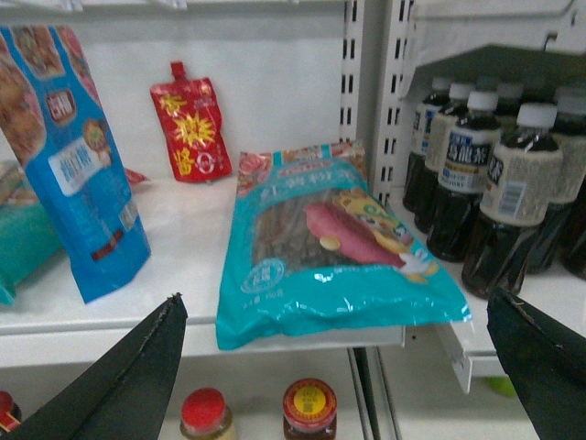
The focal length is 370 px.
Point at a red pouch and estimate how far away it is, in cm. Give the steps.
Location: (186, 104)
Edge pixels: (174, 62), (207, 180)
Size in pixels = √((207 - 174)² + (180 - 62)²) = 123 px
True size ≈ 17.4 cm
Distance = focal length · true size / size in pixels = 370 · 17.4 / 123 = 52.3 cm
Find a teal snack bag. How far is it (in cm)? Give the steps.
Location: (53, 124)
Edge pixels: (19, 26), (112, 290)
Size in pixels = √((112 - 19)² + (290 - 26)²) = 280 px
True size ≈ 22.7 cm
Distance = focal length · true size / size in pixels = 370 · 22.7 / 280 = 30.0 cm
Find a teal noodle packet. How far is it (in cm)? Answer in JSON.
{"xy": [320, 260], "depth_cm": 32.3}
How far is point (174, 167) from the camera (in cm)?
58.5
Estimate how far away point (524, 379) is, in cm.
8.7
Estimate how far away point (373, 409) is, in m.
0.600
